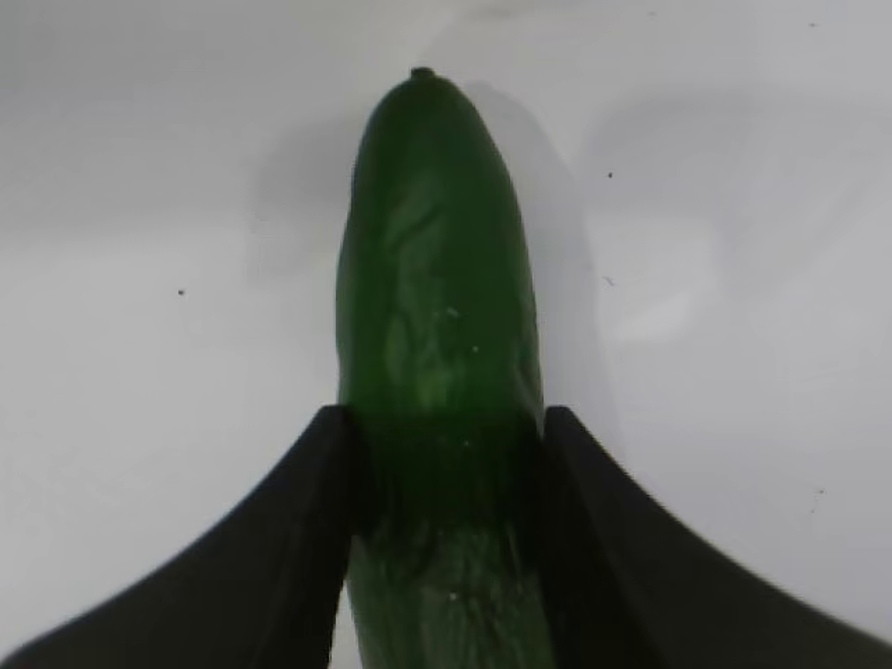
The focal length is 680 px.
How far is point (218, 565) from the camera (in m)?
0.073
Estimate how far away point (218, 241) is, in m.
0.150
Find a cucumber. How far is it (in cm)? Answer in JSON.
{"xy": [438, 340], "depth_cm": 10.5}
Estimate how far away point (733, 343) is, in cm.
17.8
